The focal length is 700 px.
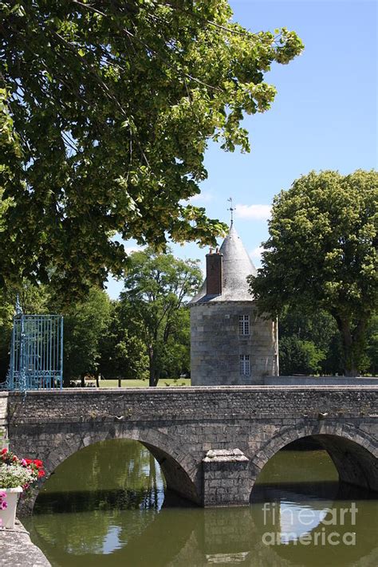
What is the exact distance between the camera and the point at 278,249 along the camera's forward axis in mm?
28141

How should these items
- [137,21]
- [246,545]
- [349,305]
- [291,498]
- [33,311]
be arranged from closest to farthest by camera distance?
[137,21]
[246,545]
[291,498]
[349,305]
[33,311]

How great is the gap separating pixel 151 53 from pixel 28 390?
10.2 meters

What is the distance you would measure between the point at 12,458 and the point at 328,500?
35.5 feet

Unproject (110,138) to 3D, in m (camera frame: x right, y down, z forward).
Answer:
(-0.97, -1.79, 8.62)

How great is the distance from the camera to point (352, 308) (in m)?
26.9

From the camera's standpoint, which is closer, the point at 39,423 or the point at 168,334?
the point at 39,423

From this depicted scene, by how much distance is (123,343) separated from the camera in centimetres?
4338

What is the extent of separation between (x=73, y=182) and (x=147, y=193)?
98cm

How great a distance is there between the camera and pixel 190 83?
9.04 m

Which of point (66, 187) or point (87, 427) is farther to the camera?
point (87, 427)

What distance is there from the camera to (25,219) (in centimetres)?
903

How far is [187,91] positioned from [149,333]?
33.6 m

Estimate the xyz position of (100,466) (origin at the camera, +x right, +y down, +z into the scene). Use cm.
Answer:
(-326, 675, 2588)

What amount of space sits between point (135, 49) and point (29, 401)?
395 inches

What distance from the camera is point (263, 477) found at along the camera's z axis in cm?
2238

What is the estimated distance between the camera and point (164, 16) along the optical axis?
29.5 ft

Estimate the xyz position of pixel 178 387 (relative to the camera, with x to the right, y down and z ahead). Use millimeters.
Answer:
(-275, 2651, 17891)

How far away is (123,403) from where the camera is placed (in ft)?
55.9

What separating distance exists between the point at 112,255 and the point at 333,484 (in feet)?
48.6

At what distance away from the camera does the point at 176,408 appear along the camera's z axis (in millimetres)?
17375

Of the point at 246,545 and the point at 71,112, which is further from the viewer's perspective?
the point at 246,545

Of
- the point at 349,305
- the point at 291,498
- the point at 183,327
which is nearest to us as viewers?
the point at 291,498
